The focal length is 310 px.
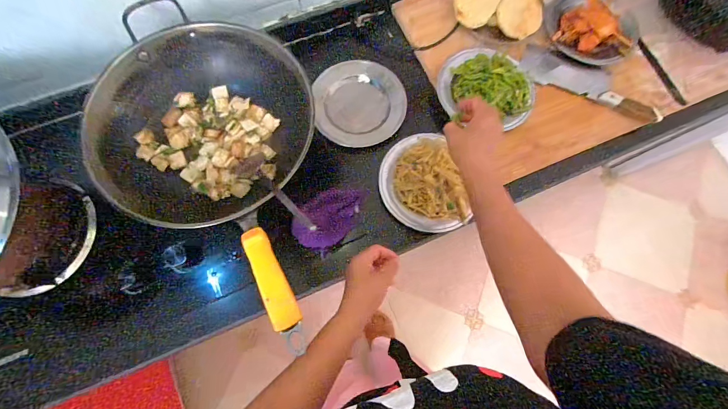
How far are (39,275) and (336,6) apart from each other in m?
0.79

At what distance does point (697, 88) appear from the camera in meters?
0.89

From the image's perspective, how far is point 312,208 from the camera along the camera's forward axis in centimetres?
60.1

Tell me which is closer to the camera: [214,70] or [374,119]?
[214,70]

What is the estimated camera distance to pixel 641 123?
70.4 cm

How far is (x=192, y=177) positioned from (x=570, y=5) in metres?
0.99

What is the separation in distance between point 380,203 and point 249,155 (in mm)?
267

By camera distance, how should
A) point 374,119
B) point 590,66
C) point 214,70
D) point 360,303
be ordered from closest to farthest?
point 360,303 → point 214,70 → point 374,119 → point 590,66

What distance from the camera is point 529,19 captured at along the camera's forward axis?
72.0cm

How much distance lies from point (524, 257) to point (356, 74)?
1.749 feet

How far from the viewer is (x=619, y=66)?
773mm

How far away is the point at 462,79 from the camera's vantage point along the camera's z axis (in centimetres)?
70.4

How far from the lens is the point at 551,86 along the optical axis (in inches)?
29.34

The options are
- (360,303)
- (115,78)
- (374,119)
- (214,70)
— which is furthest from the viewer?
(374,119)

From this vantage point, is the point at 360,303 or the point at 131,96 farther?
the point at 131,96

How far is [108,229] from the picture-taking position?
570mm

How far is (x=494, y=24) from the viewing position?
741 millimetres

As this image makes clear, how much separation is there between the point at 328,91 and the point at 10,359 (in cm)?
72.5

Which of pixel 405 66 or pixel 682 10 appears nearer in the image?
pixel 405 66

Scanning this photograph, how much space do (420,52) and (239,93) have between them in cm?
43.2

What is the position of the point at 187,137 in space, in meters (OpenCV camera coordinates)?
(-0.321, -0.122, 0.570)

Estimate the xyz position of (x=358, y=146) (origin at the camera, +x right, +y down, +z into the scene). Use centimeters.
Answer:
(-1.1, -12.5, 67.6)

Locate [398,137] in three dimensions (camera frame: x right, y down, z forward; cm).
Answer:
(7.6, -14.5, 67.8)
